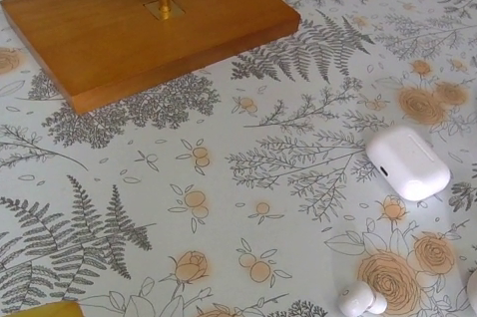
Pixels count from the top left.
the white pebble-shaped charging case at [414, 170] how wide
56mm
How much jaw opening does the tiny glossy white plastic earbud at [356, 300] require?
17mm
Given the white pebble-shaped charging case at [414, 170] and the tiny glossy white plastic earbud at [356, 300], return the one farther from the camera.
the white pebble-shaped charging case
